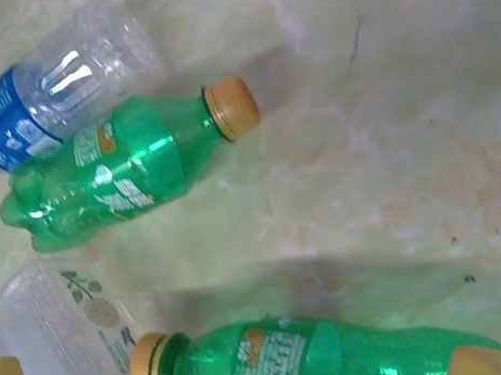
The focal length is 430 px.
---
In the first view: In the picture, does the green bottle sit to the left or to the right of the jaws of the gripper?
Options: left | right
left
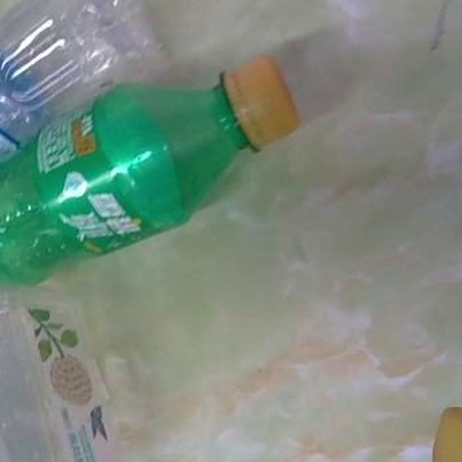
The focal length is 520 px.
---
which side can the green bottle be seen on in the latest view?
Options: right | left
left
